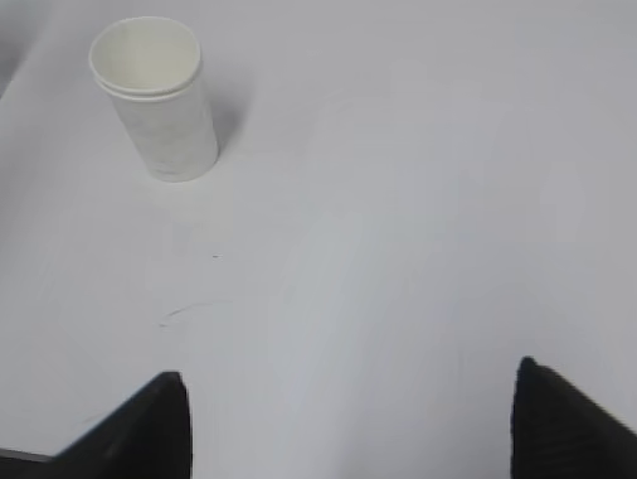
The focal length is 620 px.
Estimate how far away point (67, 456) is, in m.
0.09
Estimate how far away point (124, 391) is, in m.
0.36
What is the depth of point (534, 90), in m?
0.49
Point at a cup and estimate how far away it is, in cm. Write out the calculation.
Position in the image: (145, 59)
Opposite edges: (121, 120), (201, 73)
Apparent size = sqrt((201 - 121)**2 + (120 - 73)**2) = 93 px
Real size ~ 6.1 cm
Distance from the camera = focal length * real size / apparent size = 620 * 6.1 / 93 = 40.7 cm
